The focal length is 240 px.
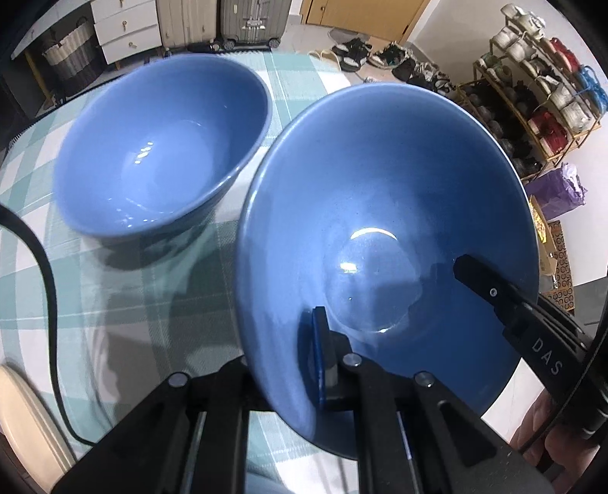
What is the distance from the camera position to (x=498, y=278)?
10.6 cm

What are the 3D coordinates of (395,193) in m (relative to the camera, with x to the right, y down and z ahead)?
(0.061, -0.035, 0.145)

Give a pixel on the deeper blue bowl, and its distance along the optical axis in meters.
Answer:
[161, 151], 0.193 meters

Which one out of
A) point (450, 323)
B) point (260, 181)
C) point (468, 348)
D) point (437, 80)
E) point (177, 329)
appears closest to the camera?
point (260, 181)

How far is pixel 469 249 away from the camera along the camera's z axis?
5.34 inches

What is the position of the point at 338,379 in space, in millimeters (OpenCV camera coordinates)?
(12, 45, 71)

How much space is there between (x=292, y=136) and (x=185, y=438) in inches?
4.00

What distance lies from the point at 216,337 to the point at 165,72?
23.4 cm

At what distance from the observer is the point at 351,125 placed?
0.097 metres

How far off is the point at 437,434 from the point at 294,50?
4.792ft

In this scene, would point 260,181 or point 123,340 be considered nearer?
point 260,181

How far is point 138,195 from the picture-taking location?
0.592 feet

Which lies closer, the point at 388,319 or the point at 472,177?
the point at 472,177

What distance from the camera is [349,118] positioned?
9.4cm

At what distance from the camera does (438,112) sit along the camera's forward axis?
0.098m

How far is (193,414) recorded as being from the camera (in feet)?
0.190

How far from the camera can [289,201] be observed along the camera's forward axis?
0.291 feet

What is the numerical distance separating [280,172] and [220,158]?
148mm
